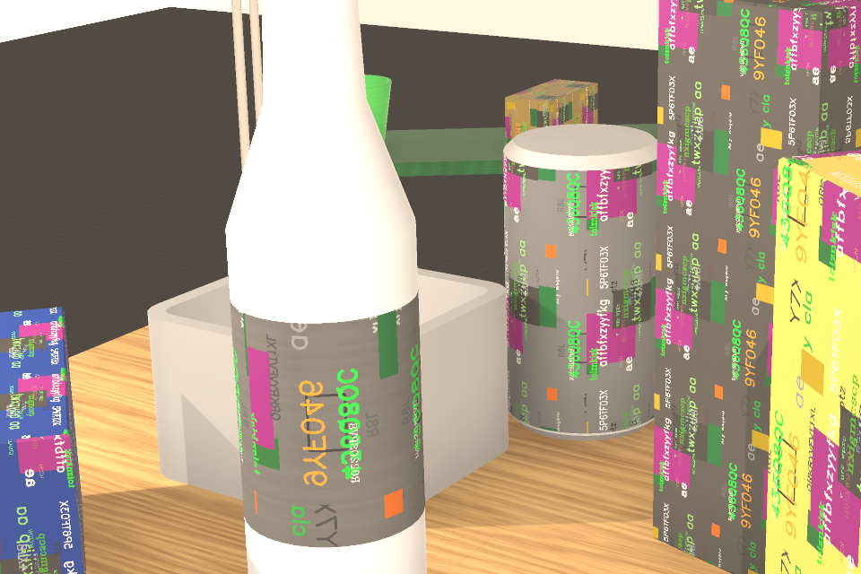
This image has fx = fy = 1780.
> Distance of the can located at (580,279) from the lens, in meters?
0.715
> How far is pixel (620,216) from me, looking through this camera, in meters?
0.709
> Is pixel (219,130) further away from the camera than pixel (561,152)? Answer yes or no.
Yes
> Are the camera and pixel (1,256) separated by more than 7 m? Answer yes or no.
No
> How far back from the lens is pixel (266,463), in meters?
0.561
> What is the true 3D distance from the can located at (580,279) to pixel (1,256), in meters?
2.962
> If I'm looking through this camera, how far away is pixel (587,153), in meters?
0.707
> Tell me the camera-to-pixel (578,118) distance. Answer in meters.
2.296
